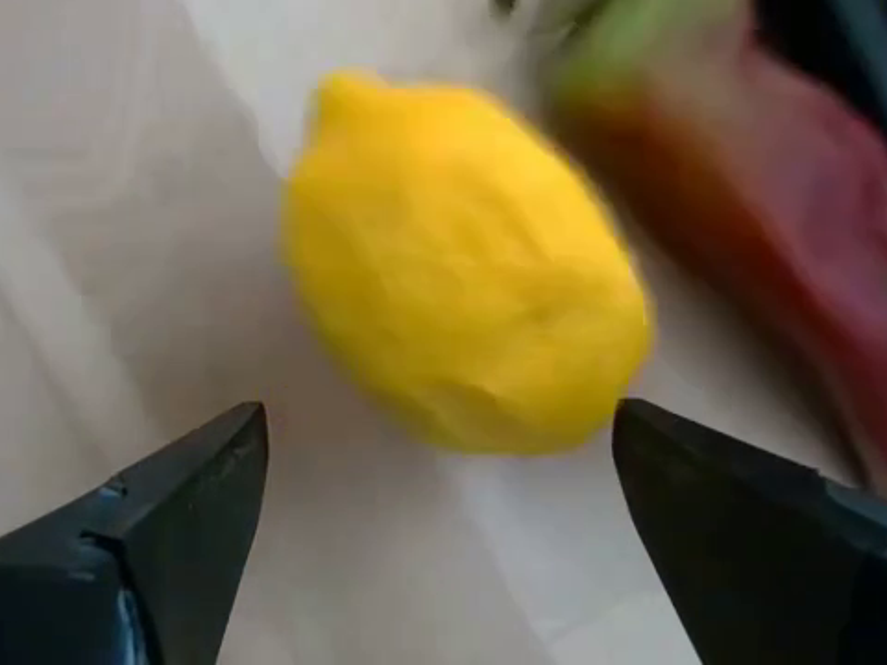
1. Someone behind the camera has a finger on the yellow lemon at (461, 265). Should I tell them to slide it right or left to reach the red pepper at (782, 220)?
Right
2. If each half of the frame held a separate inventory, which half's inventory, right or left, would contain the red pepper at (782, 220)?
Right
